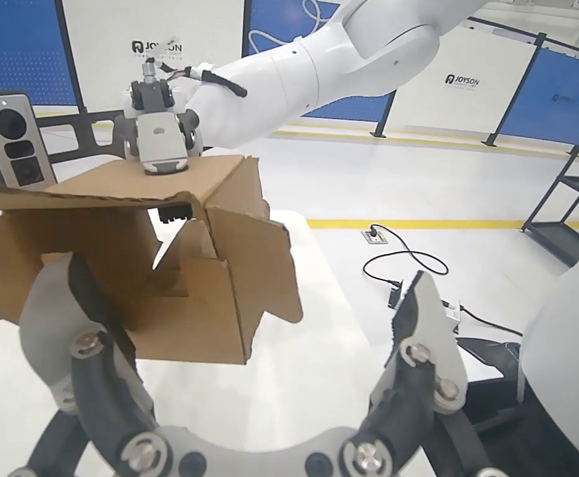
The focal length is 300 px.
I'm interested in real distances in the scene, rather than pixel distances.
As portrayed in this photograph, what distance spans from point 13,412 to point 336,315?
390 millimetres

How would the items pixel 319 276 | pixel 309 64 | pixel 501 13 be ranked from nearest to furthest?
1. pixel 309 64
2. pixel 319 276
3. pixel 501 13

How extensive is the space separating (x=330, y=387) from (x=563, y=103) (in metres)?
4.658

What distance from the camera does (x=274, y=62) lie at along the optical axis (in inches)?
12.22

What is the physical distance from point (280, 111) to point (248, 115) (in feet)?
0.126

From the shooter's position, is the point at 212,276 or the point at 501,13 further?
the point at 501,13

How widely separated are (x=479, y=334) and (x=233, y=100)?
4.514 feet

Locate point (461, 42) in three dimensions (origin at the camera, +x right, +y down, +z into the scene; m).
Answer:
(1.646, -1.870, 2.977)

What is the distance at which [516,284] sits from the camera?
1581 mm

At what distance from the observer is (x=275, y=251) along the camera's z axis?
0.085 meters

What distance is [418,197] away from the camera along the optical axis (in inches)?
88.85

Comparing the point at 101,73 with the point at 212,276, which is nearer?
the point at 212,276

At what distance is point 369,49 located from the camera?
0.341 metres

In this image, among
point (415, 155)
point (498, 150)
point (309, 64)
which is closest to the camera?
point (309, 64)

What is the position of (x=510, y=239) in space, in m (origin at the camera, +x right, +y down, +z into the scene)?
(1.389, 0.008, 1.940)

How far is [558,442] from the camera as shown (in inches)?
19.63

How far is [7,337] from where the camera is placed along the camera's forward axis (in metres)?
0.293

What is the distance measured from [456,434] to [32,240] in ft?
0.507

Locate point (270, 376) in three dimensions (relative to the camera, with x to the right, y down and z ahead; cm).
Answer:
(-2.1, 16.0, 33.0)

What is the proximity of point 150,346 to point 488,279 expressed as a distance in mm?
1821

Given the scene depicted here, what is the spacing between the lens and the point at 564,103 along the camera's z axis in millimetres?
3463

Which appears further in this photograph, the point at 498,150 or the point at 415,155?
the point at 498,150

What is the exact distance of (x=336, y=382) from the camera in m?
0.342
